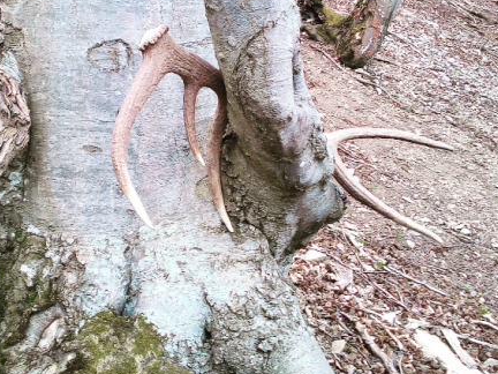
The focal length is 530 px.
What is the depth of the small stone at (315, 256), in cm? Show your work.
Endpoints: (303, 255), (325, 258)
Physical span: about 13.2 cm
Span in pixels = sqrt((325 - 303)^2 + (258 - 255)^2) = 22 px
Depth = focal length * physical span / span in pixels = 530 * 13.2 / 22 = 318.0 cm
